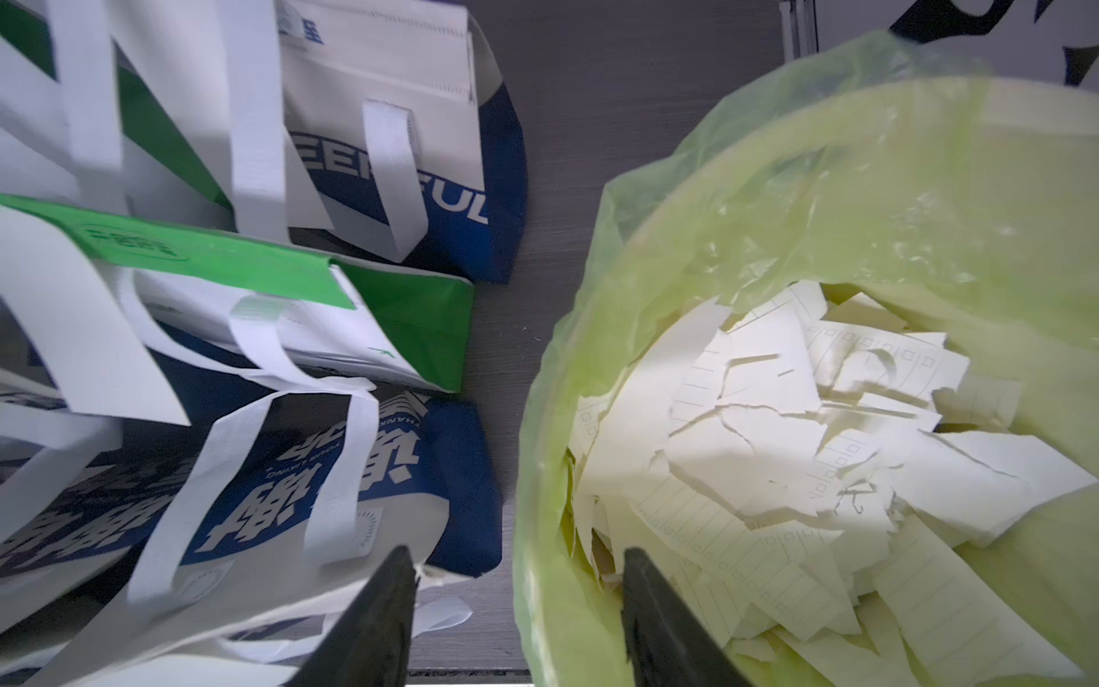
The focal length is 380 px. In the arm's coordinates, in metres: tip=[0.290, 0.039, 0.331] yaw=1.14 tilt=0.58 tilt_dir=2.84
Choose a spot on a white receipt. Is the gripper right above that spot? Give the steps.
White receipt: at (967, 635)
Going straight down, the gripper lands at: (536, 540)
Error right in the picture ≈ 0.196 m
Error up in the picture ≈ -0.064 m
Picture right, in the arm's axes = (cos(yaw), sin(yaw)) = (cos(1.14), sin(1.14)) = (0.418, 0.909)
Picture up, in the arm's axes = (-sin(yaw), cos(yaw)) = (-0.909, 0.418)
Move = error right * picture right + error up * picture up = 0.196 * (0.418, 0.909) + (-0.064) * (-0.909, 0.418) = (0.140, 0.151) m
New position = tip + move = (0.290, 0.039) + (0.140, 0.151) = (0.430, 0.190) m
Length of the move = sqrt(0.140^2 + 0.151^2) = 0.206 m
Lined up (within 0.02 m)? 0.206 >= 0.02, so no
